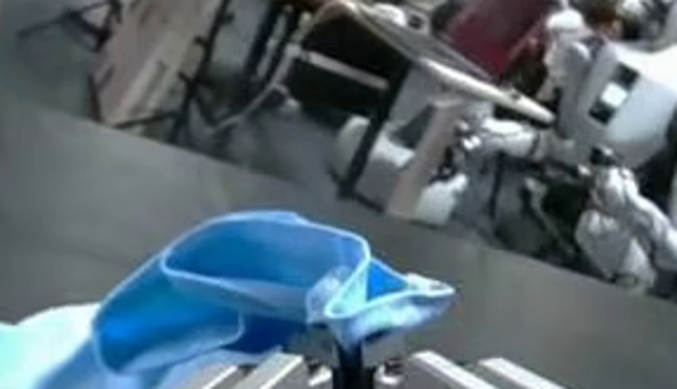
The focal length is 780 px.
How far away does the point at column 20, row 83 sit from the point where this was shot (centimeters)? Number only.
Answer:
275.5
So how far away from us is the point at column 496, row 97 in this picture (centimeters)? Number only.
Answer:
173.8
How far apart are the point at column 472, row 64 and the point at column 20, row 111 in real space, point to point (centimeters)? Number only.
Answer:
150.6
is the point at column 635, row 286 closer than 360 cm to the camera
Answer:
Yes
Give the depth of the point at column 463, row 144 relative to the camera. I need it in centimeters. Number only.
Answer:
221.8
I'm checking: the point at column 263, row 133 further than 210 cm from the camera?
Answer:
Yes
